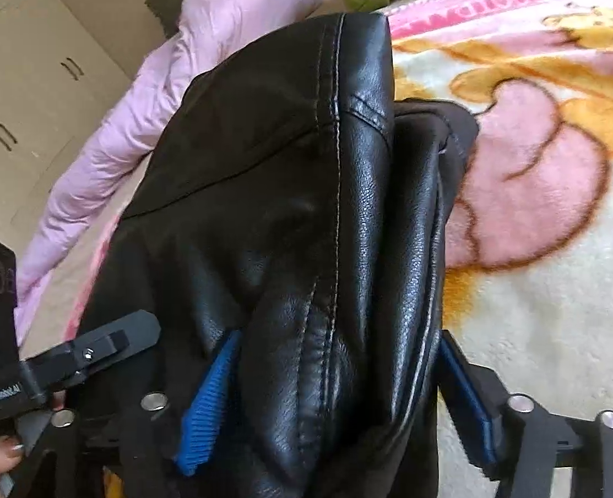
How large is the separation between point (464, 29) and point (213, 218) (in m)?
0.363

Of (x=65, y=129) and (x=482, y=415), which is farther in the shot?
(x=65, y=129)

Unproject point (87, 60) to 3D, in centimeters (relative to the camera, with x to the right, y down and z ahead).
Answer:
(-180.5, -149.4, 198.4)

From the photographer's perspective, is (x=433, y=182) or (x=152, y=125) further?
(x=152, y=125)

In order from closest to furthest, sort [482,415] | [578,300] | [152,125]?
[482,415] < [578,300] < [152,125]

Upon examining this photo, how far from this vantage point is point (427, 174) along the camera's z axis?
10.6cm

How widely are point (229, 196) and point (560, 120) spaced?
21.2 cm

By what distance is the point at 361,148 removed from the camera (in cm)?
10.8

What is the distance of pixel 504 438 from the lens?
6.1cm

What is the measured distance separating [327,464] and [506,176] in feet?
0.581

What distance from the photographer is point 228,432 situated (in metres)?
0.089

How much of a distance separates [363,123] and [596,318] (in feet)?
0.416

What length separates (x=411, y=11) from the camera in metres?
0.416

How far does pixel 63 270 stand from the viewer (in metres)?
0.733

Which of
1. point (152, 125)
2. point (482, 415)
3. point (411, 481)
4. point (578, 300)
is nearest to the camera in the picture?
point (482, 415)

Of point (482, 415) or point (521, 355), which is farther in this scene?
point (521, 355)

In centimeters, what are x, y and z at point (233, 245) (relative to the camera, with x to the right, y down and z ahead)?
(-2.9, -0.1, 13.1)

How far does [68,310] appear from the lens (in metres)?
0.515

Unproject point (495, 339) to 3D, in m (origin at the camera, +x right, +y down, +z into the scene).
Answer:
(0.082, 0.040, 0.127)

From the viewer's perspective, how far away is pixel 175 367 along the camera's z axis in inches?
5.07

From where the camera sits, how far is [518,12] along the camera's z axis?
27.5cm

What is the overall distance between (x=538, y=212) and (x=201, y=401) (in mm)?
174

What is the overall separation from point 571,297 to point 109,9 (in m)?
3.022
